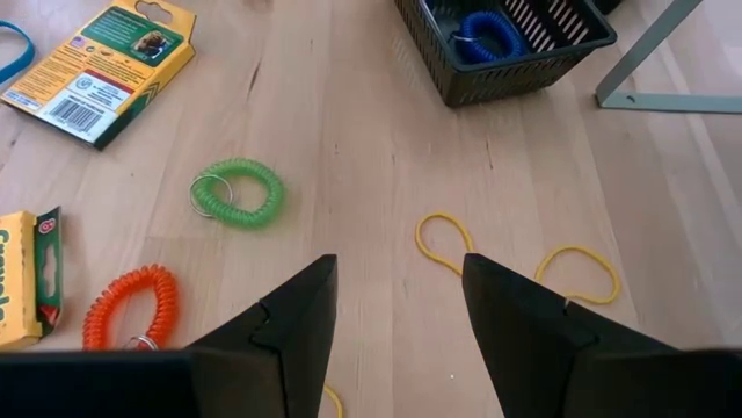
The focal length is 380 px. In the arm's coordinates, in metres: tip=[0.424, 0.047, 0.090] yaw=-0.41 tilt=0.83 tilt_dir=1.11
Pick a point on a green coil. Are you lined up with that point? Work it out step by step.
Green coil: pixel (235, 167)
Spot straight below the gripper: (379, 327)
Offset right in the picture ≈ -0.088 m
Offset up in the picture ≈ 0.092 m
Picture right, in the arm's axes = (cos(yaw), sin(yaw)) = (cos(-0.41), sin(-0.41)) = (0.917, -0.399)
Picture up, in the arm's axes = (-sin(yaw), cos(yaw)) = (0.399, 0.917)
Move = offset right · picture right + offset up · picture up = -0.088 · (0.917, -0.399) + 0.092 · (0.399, 0.917) = (-0.044, 0.119) m
Goal = tip + move = (0.424, 0.047) + (-0.044, 0.119) = (0.380, 0.166) m
Distance to move = √((-0.044)² + 0.119²) = 0.127 m
Lined up (within 0.02 m)? 0.127 ≥ 0.02, so no
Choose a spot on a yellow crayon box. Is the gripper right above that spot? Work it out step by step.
Yellow crayon box: pixel (86, 91)
Spot straight below the gripper: (379, 327)
Offset right in the picture ≈ -0.188 m
Offset up in the picture ≈ 0.140 m
Picture right, in the arm's axes = (cos(yaw), sin(yaw)) = (cos(-0.41), sin(-0.41)) = (0.917, -0.399)
Picture up, in the arm's axes = (-sin(yaw), cos(yaw)) = (0.399, 0.917)
Move = offset right · picture right + offset up · picture up = -0.188 · (0.917, -0.399) + 0.140 · (0.399, 0.917) = (-0.117, 0.203) m
Goal = tip + move = (0.424, 0.047) + (-0.117, 0.203) = (0.307, 0.250) m
Distance to move = √((-0.117)² + 0.203²) = 0.234 m
Lined up (within 0.02 m)? 0.234 ≥ 0.02, so no
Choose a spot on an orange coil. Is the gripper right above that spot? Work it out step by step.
Orange coil: pixel (153, 276)
Spot straight below the gripper: (379, 327)
Offset right in the picture ≈ -0.119 m
Offset up in the picture ≈ 0.023 m
Picture right, in the arm's axes = (cos(yaw), sin(yaw)) = (cos(-0.41), sin(-0.41)) = (0.917, -0.399)
Picture up, in the arm's axes = (-sin(yaw), cos(yaw)) = (0.399, 0.917)
Move = offset right · picture right + offset up · picture up = -0.119 · (0.917, -0.399) + 0.023 · (0.399, 0.917) = (-0.100, 0.069) m
Goal = tip + move = (0.424, 0.047) + (-0.100, 0.069) = (0.324, 0.116) m
Distance to move = √((-0.100)² + 0.069²) = 0.121 m
Lined up (within 0.02 m)? 0.121 ≥ 0.02, so no
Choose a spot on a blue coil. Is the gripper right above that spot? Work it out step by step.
Blue coil: pixel (482, 22)
Spot straight below the gripper: (379, 327)
Offset right in the picture ≈ 0.082 m
Offset up in the picture ≈ 0.225 m
Picture right, in the arm's axes = (cos(yaw), sin(yaw)) = (cos(-0.41), sin(-0.41)) = (0.917, -0.399)
Picture up, in the arm's axes = (-sin(yaw), cos(yaw)) = (0.399, 0.917)
Move = offset right · picture right + offset up · picture up = 0.082 · (0.917, -0.399) + 0.225 · (0.399, 0.917) = (0.165, 0.174) m
Goal = tip + move = (0.424, 0.047) + (0.165, 0.174) = (0.589, 0.221) m
Distance to move = √(0.165² + 0.174²) = 0.240 m
Lined up (within 0.02 m)? 0.240 ≥ 0.02, so no
